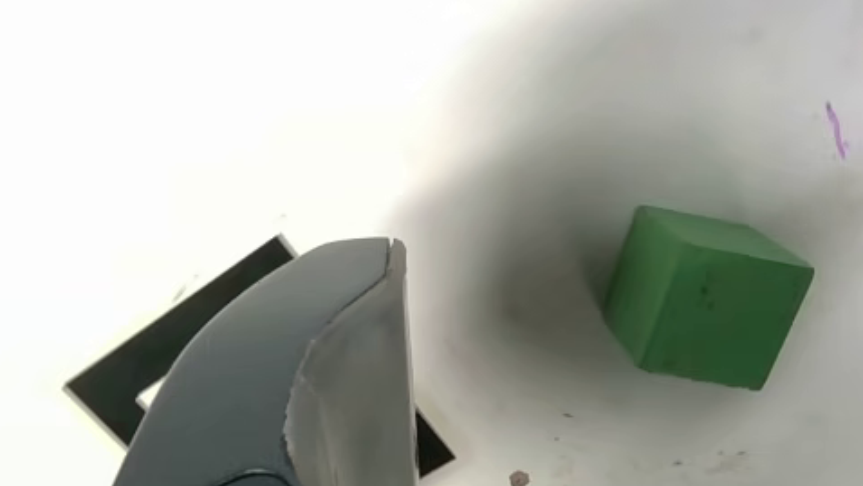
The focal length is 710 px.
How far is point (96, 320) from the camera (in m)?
0.238
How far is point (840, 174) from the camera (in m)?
0.223
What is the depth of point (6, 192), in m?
0.220
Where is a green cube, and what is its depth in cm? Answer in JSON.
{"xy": [706, 295], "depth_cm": 19.6}
